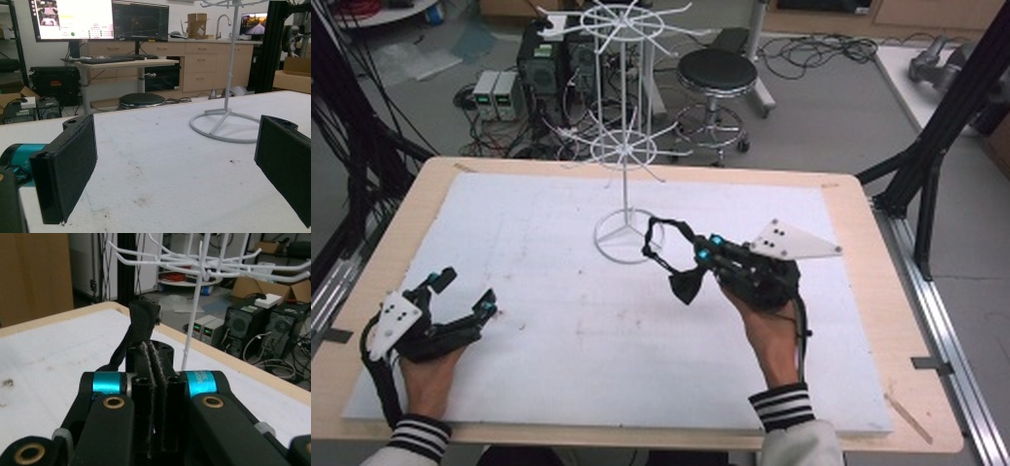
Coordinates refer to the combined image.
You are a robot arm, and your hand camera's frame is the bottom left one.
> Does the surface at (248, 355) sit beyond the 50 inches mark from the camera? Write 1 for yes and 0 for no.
1
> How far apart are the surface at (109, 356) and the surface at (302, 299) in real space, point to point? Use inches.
roughly 97.1 inches
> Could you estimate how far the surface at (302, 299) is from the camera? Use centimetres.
The depth is 245.5 centimetres.
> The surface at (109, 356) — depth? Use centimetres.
It's roughly 48.2 centimetres from the lens.
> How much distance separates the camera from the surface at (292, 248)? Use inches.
Looks like 110.0 inches.
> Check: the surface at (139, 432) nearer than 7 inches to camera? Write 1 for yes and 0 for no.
1
